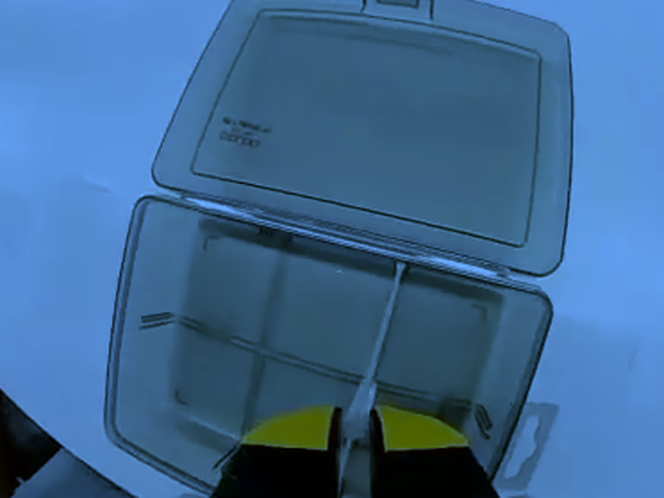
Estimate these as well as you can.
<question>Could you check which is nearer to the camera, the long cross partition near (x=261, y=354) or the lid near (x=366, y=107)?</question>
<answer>lid</answer>
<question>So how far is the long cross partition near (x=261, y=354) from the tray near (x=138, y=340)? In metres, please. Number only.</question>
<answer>0.060</answer>
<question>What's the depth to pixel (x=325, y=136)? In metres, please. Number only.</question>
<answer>0.149</answer>
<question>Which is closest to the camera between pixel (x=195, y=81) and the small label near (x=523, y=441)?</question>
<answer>small label near (x=523, y=441)</answer>
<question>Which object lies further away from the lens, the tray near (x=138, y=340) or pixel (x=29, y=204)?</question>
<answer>pixel (x=29, y=204)</answer>
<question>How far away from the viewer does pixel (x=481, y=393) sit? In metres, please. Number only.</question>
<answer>0.152</answer>
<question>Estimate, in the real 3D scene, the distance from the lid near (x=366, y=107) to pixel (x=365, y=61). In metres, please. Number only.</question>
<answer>0.024</answer>
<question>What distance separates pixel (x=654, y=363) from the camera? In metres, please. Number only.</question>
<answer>0.136</answer>
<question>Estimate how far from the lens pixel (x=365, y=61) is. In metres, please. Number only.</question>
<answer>0.152</answer>
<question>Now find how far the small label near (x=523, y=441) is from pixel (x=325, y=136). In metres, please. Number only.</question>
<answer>0.143</answer>
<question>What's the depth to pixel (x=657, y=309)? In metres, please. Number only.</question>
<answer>0.138</answer>
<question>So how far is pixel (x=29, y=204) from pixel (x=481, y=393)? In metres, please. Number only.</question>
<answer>0.319</answer>
